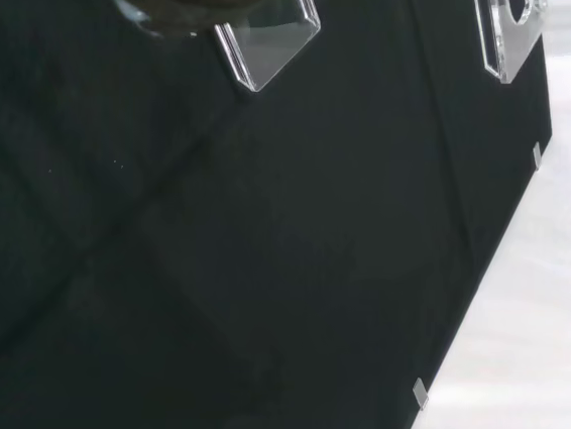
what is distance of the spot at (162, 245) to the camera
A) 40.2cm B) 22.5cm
A)
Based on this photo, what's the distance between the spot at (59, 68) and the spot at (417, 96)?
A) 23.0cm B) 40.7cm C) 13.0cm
B)
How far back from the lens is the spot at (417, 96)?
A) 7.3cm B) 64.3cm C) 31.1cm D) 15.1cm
B)
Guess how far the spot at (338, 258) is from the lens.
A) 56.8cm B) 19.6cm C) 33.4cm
A)
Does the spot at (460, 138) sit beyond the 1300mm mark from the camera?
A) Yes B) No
B)
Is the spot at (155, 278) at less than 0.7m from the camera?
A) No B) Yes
B)
